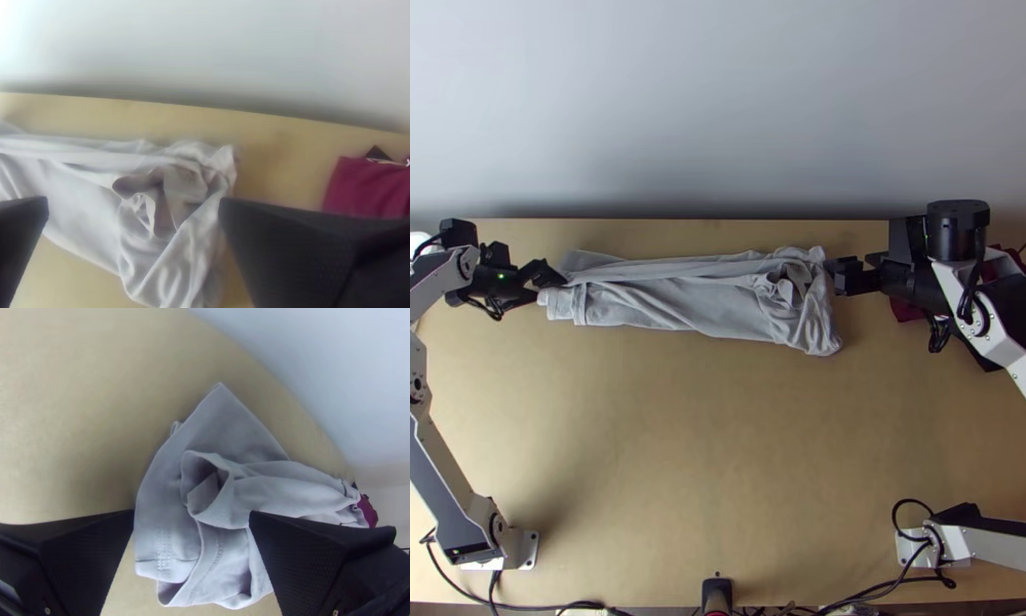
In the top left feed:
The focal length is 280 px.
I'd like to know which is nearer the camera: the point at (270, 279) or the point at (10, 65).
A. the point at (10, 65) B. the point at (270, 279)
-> B
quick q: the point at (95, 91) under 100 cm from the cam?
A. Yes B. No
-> A
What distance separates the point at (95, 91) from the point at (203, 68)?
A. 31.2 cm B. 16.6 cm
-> A
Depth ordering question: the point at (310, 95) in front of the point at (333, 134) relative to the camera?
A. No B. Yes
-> A
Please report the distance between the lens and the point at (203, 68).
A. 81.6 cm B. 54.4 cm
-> B
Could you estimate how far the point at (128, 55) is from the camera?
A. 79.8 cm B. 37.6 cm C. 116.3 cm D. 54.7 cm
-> D
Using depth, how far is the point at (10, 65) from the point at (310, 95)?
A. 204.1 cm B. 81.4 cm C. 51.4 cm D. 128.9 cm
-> B
